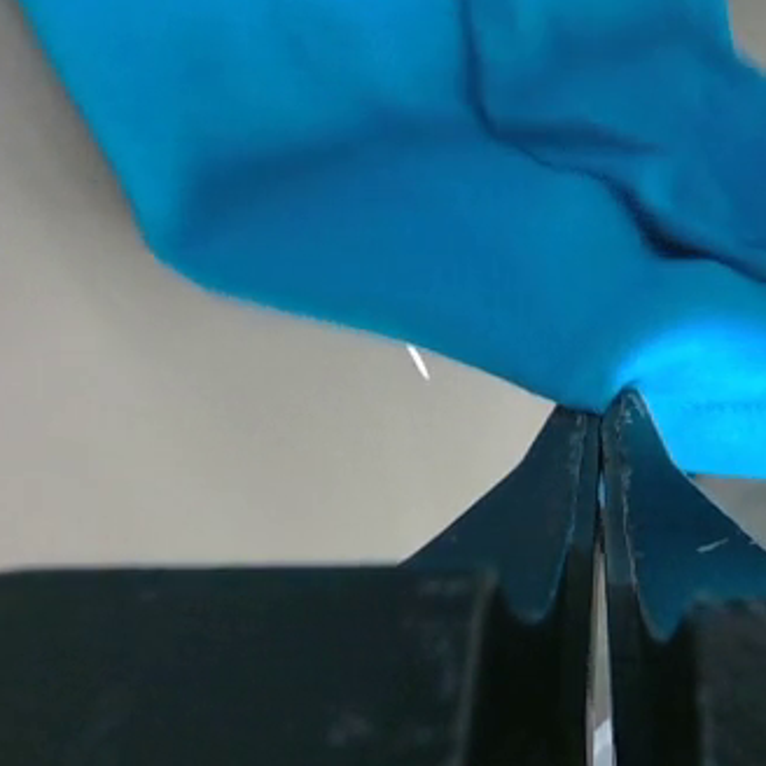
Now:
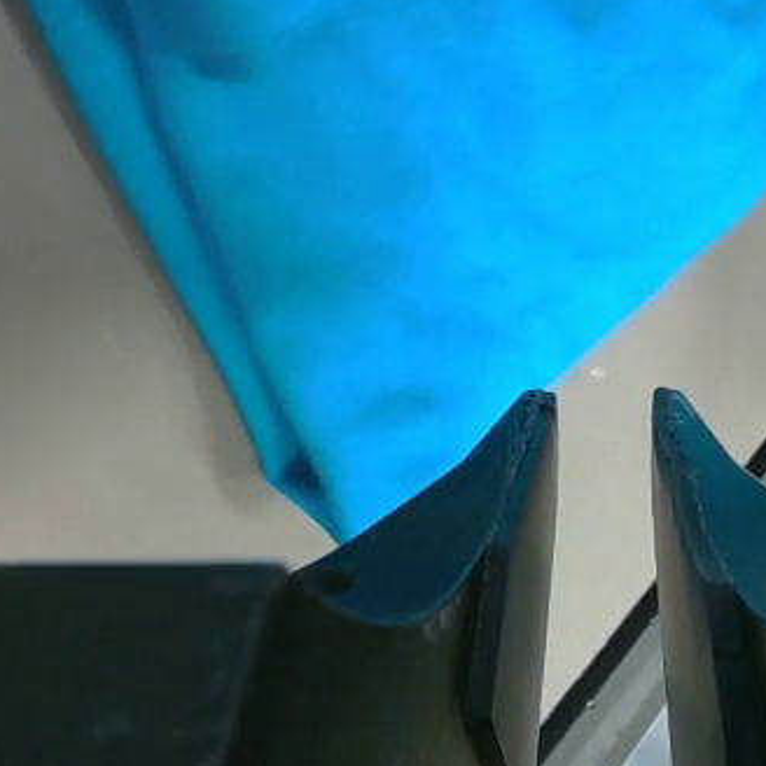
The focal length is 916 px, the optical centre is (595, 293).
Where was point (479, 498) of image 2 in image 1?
on the gripper
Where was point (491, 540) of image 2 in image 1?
on the gripper
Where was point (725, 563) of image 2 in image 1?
on the gripper
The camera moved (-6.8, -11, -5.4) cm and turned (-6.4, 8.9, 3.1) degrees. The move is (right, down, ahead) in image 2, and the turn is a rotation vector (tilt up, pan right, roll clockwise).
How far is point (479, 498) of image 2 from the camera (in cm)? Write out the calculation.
In image 1: it moves with the camera, so can't triangulate
Depth ~ 9.7 cm
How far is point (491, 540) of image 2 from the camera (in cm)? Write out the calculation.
In image 1: it moves with the camera, so can't triangulate
Depth ~ 8.5 cm
